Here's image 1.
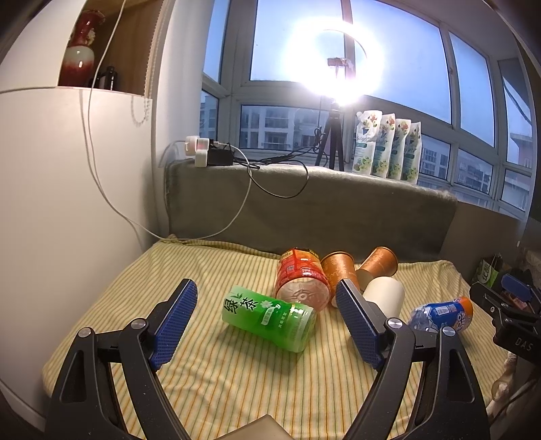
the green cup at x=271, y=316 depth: 24 cm.
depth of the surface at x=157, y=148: 49 cm.
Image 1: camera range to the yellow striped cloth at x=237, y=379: 20 cm.
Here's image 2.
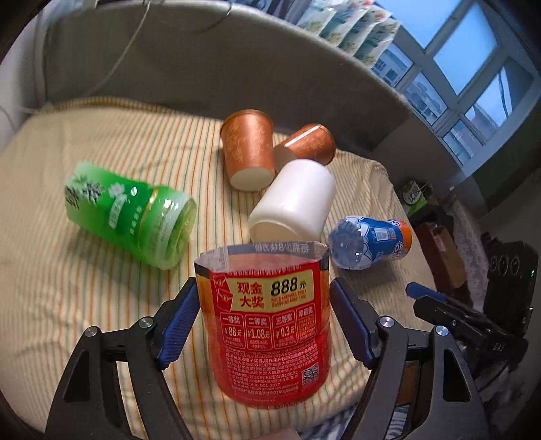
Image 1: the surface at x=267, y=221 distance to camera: 50 cm.
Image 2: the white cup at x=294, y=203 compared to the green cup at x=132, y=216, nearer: The green cup.
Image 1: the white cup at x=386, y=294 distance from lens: 25 cm.
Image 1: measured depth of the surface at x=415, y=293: 34 cm.
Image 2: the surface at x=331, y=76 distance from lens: 31 cm.
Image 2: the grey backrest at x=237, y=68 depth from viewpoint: 28 cm.
